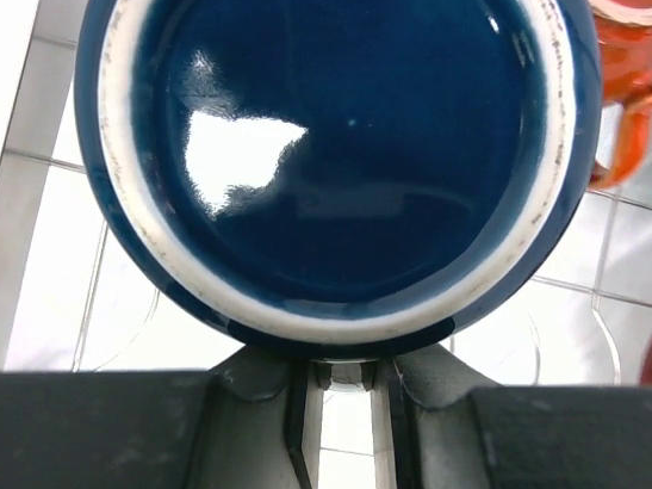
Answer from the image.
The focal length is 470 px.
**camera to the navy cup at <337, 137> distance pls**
About 7.8 cm.

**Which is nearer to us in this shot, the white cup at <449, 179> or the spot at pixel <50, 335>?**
This image doesn't seem to have a white cup in it.

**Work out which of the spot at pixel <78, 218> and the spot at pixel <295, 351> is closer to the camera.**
The spot at pixel <295, 351>, by the look of it.

